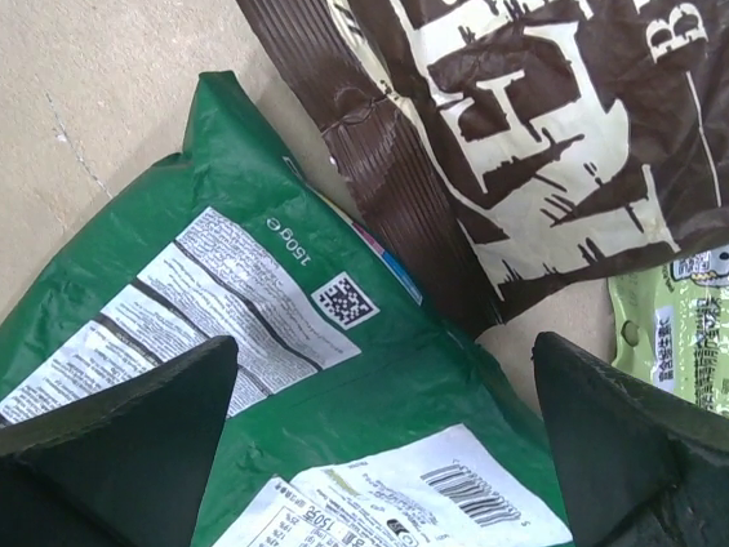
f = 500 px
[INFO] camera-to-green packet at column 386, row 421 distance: 16 cm
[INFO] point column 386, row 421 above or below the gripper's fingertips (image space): below
